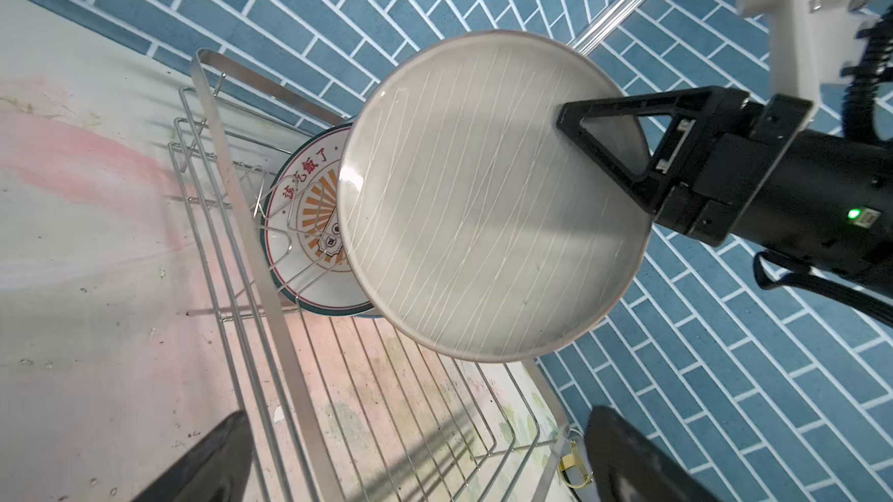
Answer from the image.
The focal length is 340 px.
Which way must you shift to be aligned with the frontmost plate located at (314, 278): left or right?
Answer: left
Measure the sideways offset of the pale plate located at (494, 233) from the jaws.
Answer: right: 5.3 cm
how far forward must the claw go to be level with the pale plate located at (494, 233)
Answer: ~14.0 cm
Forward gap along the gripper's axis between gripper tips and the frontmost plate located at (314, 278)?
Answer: ~20.2 cm
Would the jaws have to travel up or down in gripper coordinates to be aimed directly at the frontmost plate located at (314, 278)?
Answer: down
